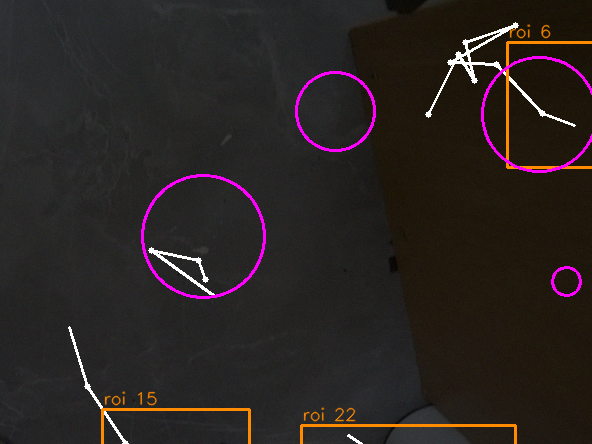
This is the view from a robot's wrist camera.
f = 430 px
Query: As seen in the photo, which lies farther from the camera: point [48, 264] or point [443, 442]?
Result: point [443, 442]
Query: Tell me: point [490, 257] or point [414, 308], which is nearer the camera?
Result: point [490, 257]
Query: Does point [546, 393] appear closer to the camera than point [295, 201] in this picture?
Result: yes
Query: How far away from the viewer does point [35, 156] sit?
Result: 8.7 inches
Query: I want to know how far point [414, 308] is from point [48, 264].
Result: 9.7 inches
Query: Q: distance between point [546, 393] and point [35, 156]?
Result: 11.2 inches
